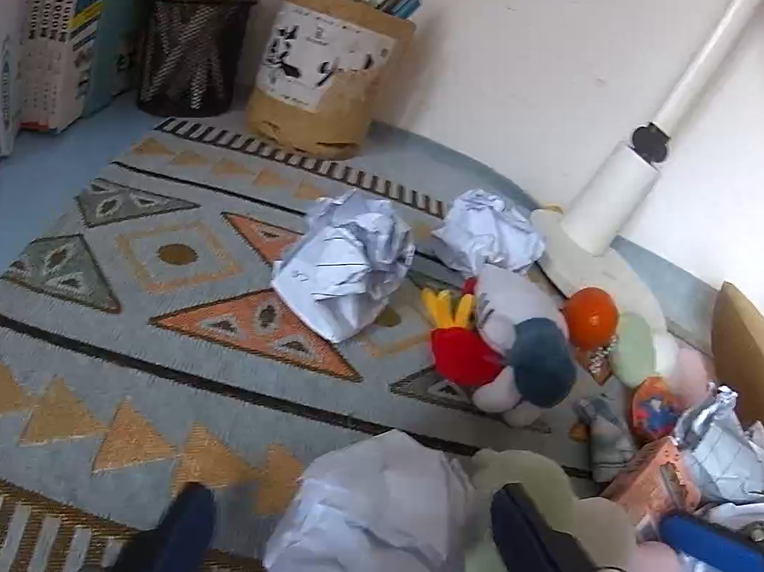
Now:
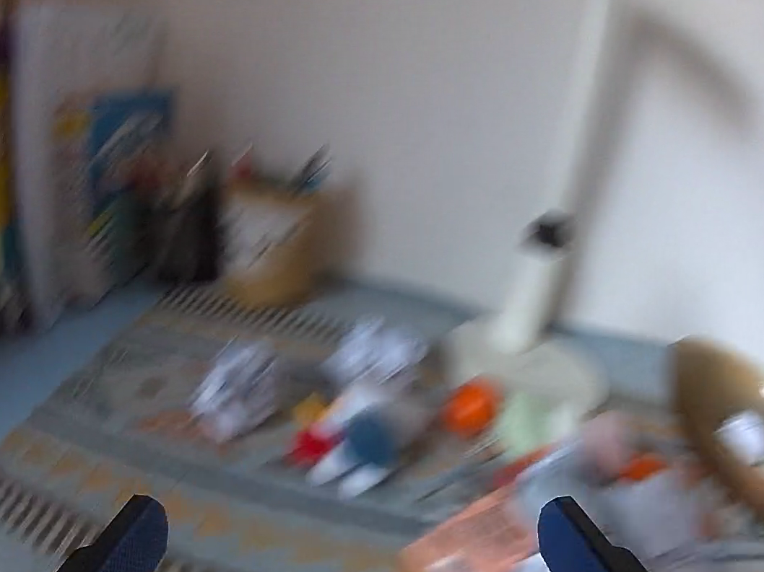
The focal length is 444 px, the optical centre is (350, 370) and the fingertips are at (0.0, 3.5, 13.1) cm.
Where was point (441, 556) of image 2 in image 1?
[639, 518]
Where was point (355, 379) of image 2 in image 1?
[483, 271]
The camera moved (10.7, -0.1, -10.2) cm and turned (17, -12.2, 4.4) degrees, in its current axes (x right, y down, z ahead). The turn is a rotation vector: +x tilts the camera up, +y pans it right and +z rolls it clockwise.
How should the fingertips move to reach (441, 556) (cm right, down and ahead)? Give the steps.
Match in image 1: (639, 518)
Lens distortion: too large to triangulate
Depth by eye ≈ 19.9 cm
Right of the camera ≈ 4.4 cm
Down from the camera ≈ 9.1 cm
Offset = (right, down, depth) - fingertips = (4.4, 9.1, 19.9) - (0.0, 3.5, 13.1) = (4.4, 5.6, 6.8) cm
Would the fingertips close on that exact spot? no
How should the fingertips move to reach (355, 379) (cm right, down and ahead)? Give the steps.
Match in image 1: (483, 271)
Lens distortion: small
Corrected for the turn = (483, 271) rotated by (-17, 12.2, -4.4) degrees = (586, 388)
Disparity in x = 586 - 355 = 231 px
Pixels from centre = 586 - 350 = 236 px
Depth = (focal length * move right - pixels from centre * move ahead) / disparity = (444 * 10.7 - 236 * (-10.2)) / 231 = (4750.8 - (-2407.2)) / 231 = 7158 / 231 = 31.0 cm
Right of the camera = (x - centre x) * depth / focal length = (355 - 350) * 31.0 / 444 = 0.3 cm
Down from the camera = (y - centre y) * depth / focal length = (379 - 370) * 31.0 / 444 = 0.6 cm
Offset = (right, down, depth) - fingertips = (0.3, 0.6, 31.0) - (0.0, 3.5, 13.1) = (0.3, -2.9, 17.9) cm
Would the fingertips close on that exact spot? no
